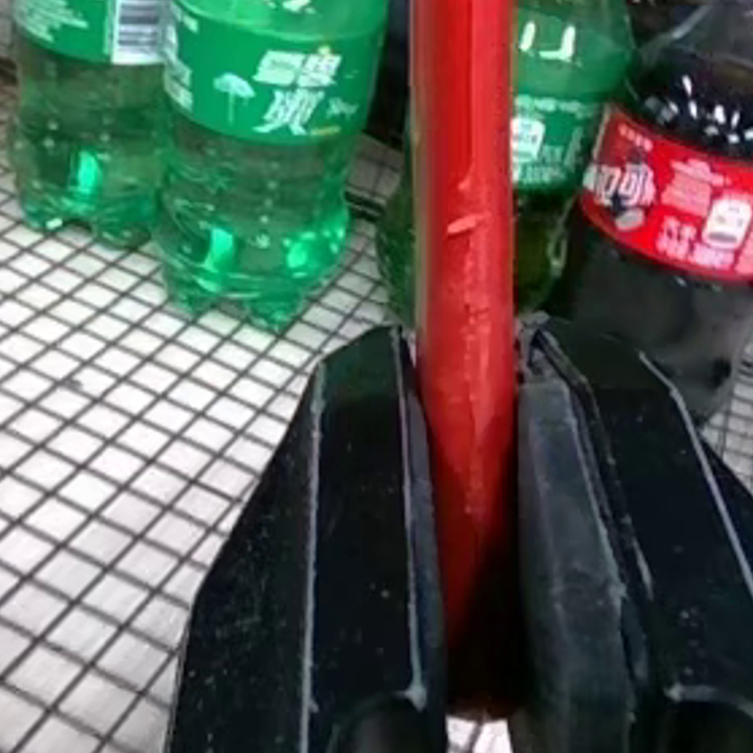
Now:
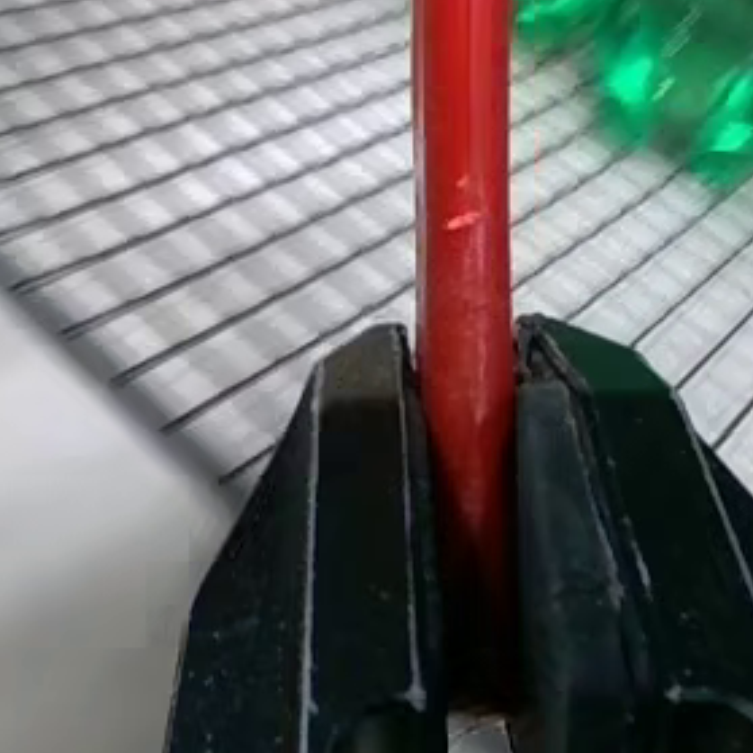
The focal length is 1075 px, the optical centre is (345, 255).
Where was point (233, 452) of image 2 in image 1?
out of view
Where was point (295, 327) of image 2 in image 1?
out of view
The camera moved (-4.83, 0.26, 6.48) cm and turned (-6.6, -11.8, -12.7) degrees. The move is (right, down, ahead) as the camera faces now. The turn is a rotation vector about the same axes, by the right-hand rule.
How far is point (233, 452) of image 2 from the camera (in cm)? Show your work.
Same point in image 1: out of view, so can't triangulate
Depth by eye ≈ 17.3 cm
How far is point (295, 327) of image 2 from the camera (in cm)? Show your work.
Same point in image 1: out of view, so can't triangulate
Depth by eye ≈ 19.9 cm
